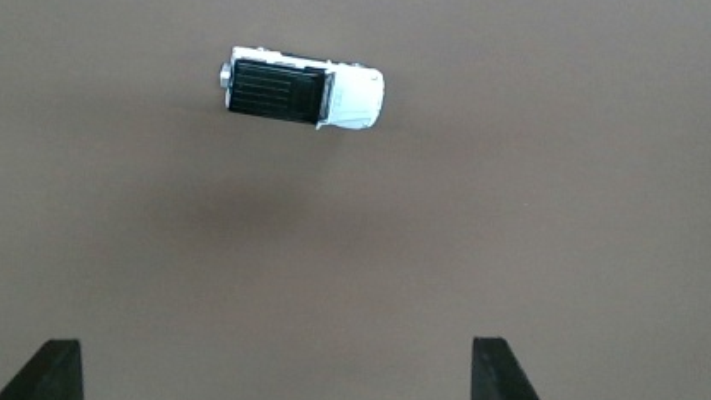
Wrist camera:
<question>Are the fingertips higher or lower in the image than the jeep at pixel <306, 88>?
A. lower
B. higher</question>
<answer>A</answer>
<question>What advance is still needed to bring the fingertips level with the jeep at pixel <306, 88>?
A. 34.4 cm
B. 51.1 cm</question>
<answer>A</answer>
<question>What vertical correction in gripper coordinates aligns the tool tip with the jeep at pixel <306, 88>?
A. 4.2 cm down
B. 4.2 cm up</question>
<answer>B</answer>
